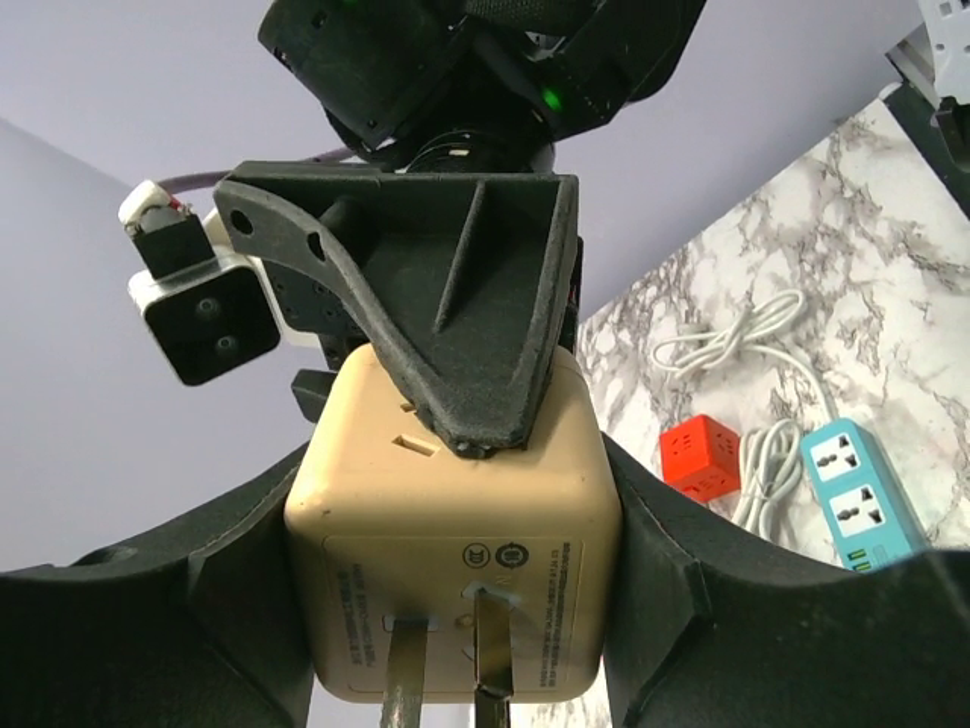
If the plug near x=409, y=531 were stacked directly on top of the long teal power strip, which way would the plug have to shift sideways in the image: right or left?
right
Cutting a strip off one side of this photo to lose the plug but keep the long teal power strip, which side should I cut, right or left?
left
Switching sharp focus from the long teal power strip to the plug, should the focus distance move nearer or farther?
nearer
